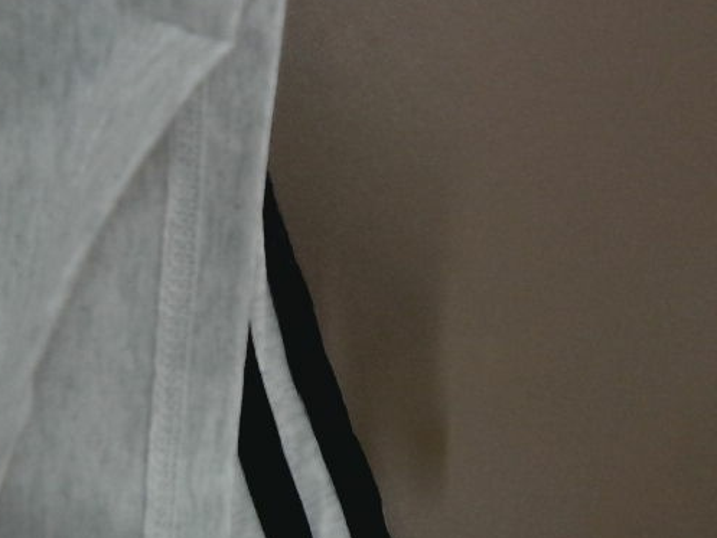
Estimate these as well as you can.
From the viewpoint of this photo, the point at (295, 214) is 0.166 metres away.
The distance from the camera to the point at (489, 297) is 0.183 metres.
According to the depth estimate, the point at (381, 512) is 0.176 metres from the camera.
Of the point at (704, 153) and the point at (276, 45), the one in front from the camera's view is the point at (276, 45).
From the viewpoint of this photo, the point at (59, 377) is 0.150 metres away.
